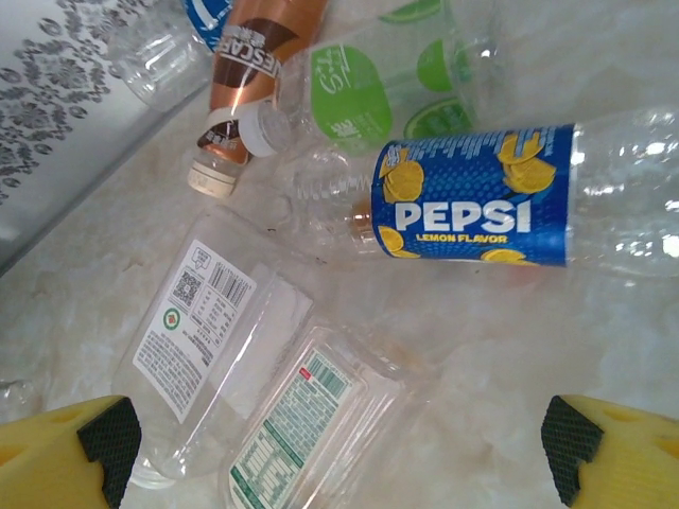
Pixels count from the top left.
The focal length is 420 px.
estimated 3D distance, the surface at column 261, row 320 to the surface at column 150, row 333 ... 0.08m
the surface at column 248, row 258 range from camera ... 0.22m
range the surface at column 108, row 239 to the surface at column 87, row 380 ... 0.13m
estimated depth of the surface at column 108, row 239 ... 0.39m
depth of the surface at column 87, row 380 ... 0.35m
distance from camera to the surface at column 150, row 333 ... 0.24m
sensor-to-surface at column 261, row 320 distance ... 0.21m
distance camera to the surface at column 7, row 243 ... 0.50m
